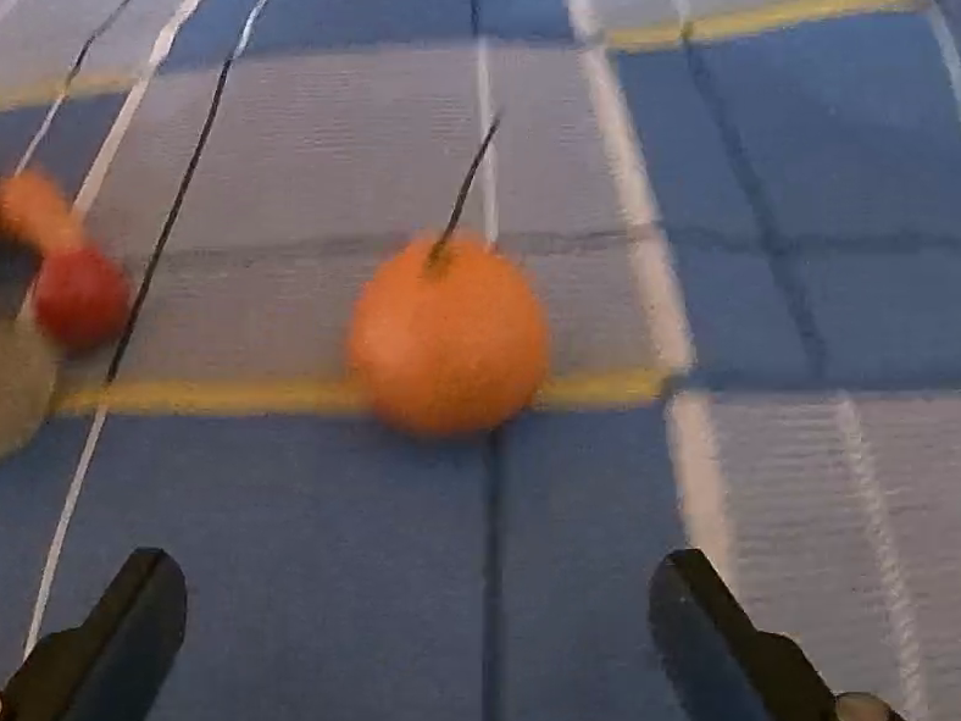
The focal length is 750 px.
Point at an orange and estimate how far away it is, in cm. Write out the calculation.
Position in the image: (448, 333)
Edges: (397, 254), (498, 423)
Size in the image = √((498 - 397)² + (423 - 254)²) = 197 px
Physical size ≈ 3.8 cm
Depth = focal length × physical size / size in the image = 750 × 3.8 / 197 = 14.5 cm
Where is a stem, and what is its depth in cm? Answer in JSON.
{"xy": [495, 118], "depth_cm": 22.7}
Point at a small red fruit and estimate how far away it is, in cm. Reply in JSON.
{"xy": [82, 300], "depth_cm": 17.3}
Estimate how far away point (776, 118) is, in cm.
21.5
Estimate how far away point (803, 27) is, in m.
0.223
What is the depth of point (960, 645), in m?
0.109
